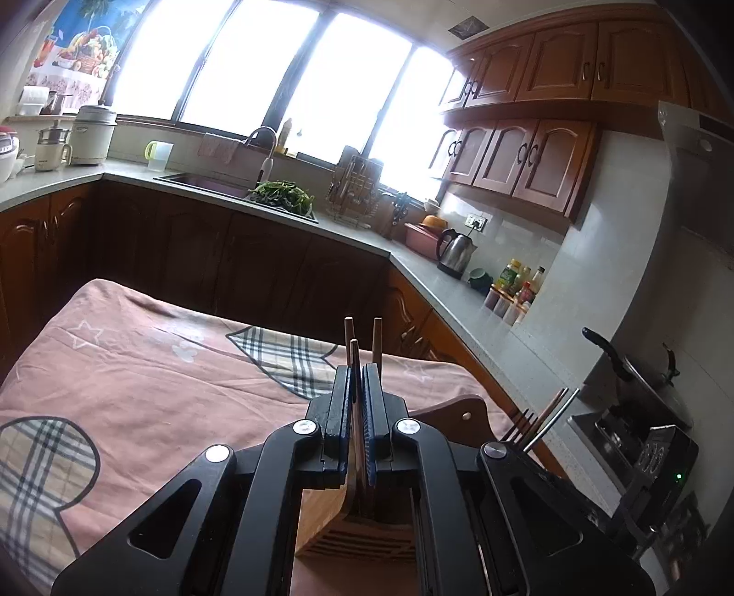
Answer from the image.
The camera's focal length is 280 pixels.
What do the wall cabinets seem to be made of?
Brown wood

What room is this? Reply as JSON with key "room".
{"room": "kitchen"}

Does the gap between the lens and the spot at pixel (139,419) exceed 3.4 inches?
yes

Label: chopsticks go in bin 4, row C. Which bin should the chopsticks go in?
The chopsticks should go in bin 4.

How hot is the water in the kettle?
I can't tell the water's temperature from a photo.

